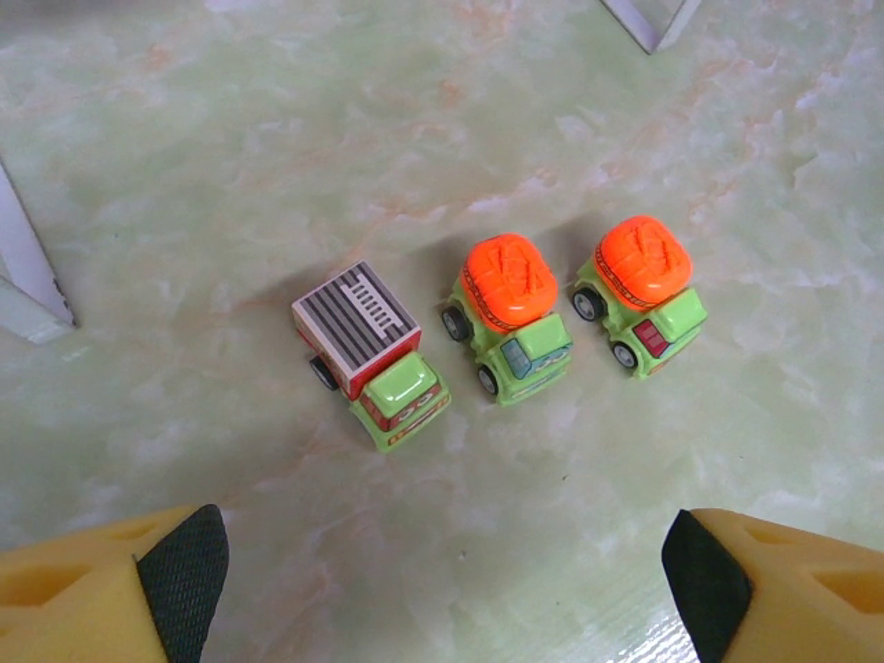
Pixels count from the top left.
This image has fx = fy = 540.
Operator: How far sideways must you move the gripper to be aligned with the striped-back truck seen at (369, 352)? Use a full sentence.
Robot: Taken left-right from the claw, the striped-back truck seen at (369, 352) is located 2.3 cm left.
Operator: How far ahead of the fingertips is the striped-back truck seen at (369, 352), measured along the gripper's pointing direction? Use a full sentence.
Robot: The along-axis distance from the fingertips to the striped-back truck seen at (369, 352) works out to 6.2 cm.
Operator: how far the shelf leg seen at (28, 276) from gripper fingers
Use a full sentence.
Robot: The gap between the jaw tips and the shelf leg seen at (28, 276) is about 17.2 cm.
